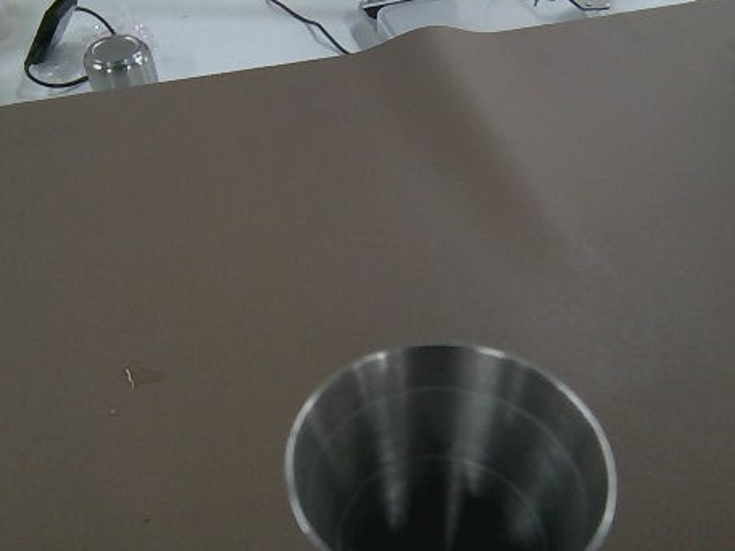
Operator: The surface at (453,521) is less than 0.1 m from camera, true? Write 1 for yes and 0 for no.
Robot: 0
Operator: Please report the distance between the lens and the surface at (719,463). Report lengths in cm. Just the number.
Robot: 30.4
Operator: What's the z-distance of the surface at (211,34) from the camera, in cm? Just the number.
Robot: 75.2
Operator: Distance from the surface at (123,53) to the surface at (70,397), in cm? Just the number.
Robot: 38.7
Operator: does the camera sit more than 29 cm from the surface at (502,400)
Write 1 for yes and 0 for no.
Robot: 0
